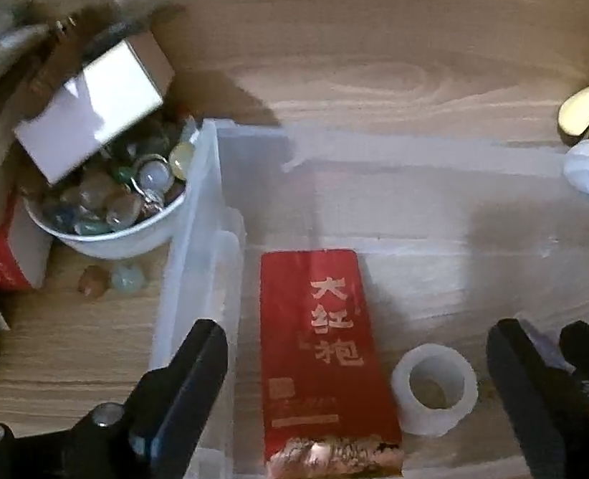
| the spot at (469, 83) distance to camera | 285 millimeters |
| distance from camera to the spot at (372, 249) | 256 millimeters |
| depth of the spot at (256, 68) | 257 millimeters |
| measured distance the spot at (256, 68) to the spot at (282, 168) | 79 millimeters |
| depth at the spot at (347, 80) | 273 millimeters |
